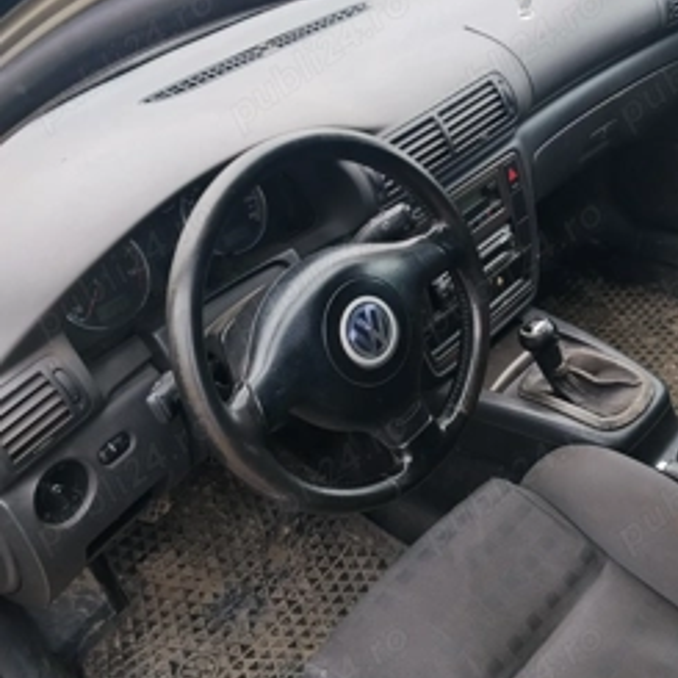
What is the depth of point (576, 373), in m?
1.198
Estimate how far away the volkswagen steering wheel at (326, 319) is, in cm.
93.5
